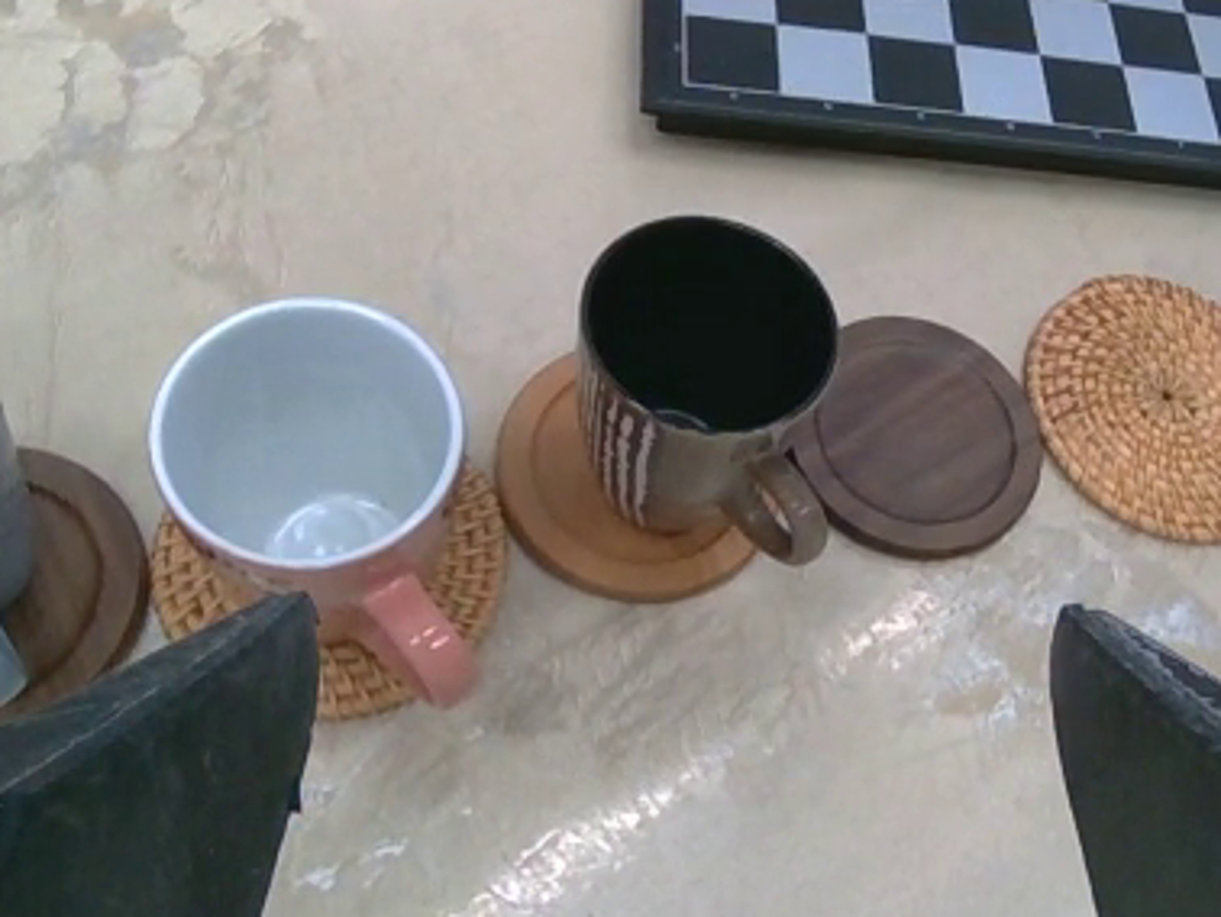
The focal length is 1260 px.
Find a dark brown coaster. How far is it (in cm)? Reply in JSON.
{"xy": [72, 624], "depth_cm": 33.9}
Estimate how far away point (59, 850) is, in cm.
9.1
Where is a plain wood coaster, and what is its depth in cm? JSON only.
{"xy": [583, 544], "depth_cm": 37.8}
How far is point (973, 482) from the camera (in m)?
0.415
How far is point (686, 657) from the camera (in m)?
0.374
